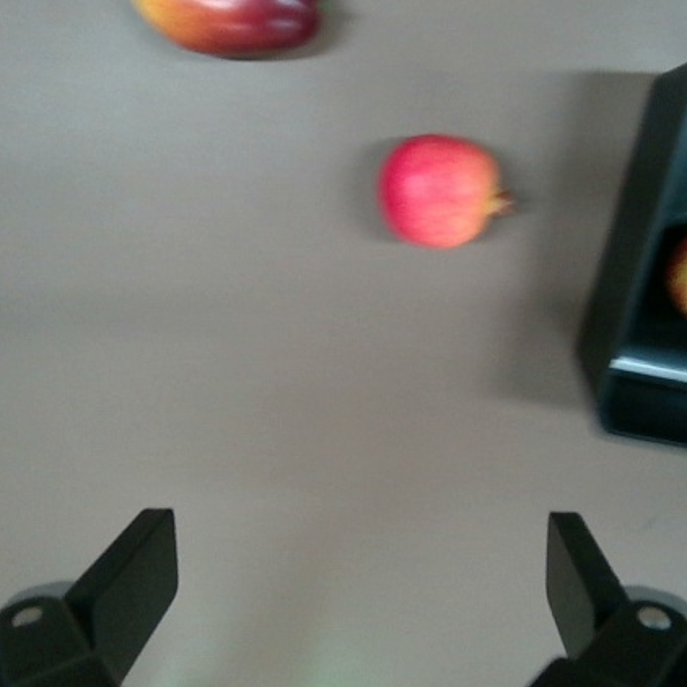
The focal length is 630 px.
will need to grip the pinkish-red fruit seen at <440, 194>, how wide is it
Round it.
roughly 8 centimetres

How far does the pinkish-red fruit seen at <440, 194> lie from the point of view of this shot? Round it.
Its depth is about 40 centimetres.

